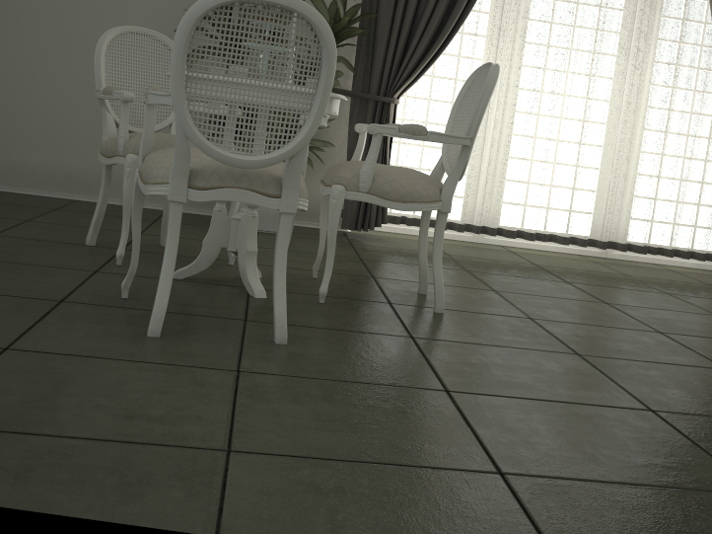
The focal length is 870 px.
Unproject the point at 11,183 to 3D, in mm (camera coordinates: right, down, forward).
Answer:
(-2291, -559, 5809)

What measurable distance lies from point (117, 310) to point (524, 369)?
4.44 ft

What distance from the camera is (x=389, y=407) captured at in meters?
2.28

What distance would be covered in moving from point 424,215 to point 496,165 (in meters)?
2.33

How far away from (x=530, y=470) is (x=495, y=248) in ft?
14.3

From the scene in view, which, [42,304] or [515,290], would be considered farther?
[515,290]

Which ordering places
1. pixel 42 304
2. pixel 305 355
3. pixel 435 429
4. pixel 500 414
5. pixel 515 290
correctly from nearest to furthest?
1. pixel 435 429
2. pixel 500 414
3. pixel 305 355
4. pixel 42 304
5. pixel 515 290

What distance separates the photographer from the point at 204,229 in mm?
5211

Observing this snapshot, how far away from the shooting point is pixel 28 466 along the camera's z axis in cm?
165

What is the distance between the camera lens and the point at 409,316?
136 inches

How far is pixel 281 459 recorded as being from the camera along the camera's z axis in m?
1.84

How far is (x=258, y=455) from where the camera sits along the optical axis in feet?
6.06

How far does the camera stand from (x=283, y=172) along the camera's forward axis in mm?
2712

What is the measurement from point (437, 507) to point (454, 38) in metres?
4.66

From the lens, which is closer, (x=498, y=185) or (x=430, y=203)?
(x=430, y=203)

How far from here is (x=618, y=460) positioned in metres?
2.10

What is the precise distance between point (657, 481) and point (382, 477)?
65 centimetres

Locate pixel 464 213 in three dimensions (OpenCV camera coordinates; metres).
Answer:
(0.76, -0.37, 6.03)

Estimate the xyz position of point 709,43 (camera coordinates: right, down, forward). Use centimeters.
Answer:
(250, -157, 601)

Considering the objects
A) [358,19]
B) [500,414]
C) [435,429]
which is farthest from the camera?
[358,19]

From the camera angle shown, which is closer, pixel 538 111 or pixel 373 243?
pixel 373 243

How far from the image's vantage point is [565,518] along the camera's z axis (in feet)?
5.67

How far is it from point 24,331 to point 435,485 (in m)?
1.36
